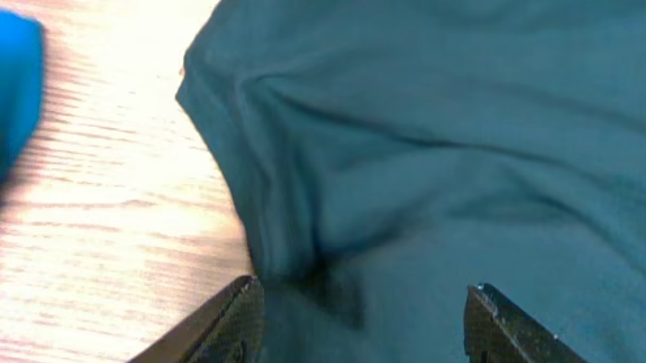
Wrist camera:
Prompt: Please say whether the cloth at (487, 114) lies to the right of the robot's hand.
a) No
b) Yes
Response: b)

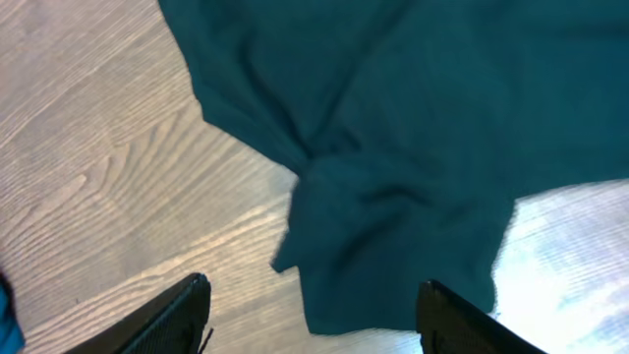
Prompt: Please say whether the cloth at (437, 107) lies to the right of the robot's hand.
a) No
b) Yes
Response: b)

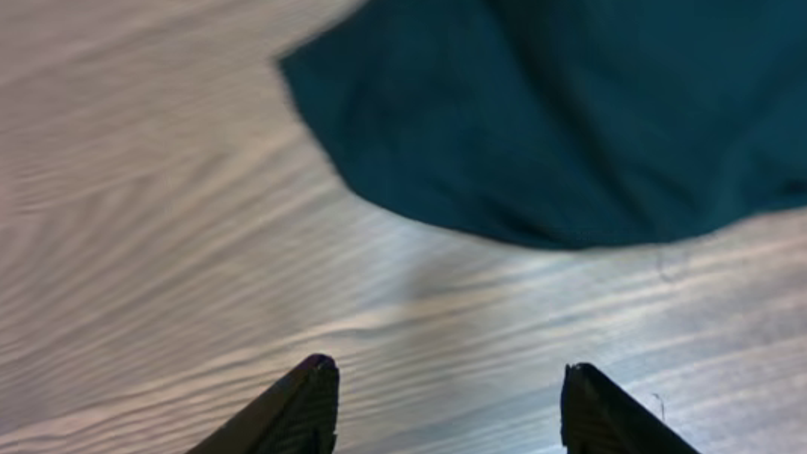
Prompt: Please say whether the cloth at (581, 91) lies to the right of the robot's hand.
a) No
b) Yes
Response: b)

